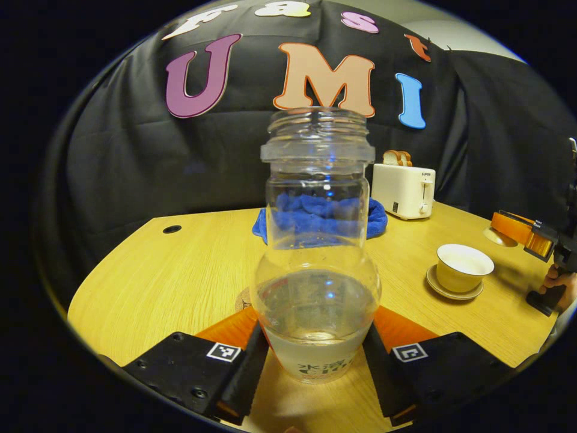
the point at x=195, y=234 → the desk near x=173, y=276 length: 17.3 centimetres
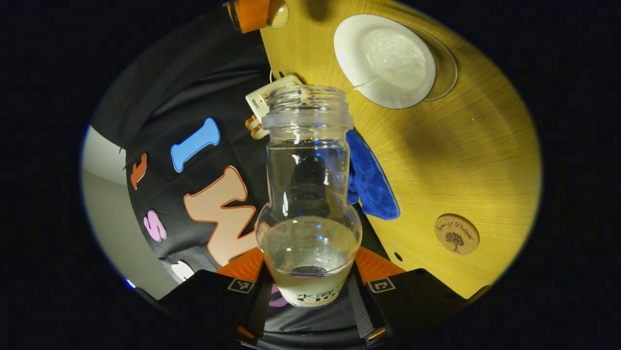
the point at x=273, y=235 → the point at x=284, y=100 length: 8.3 centimetres
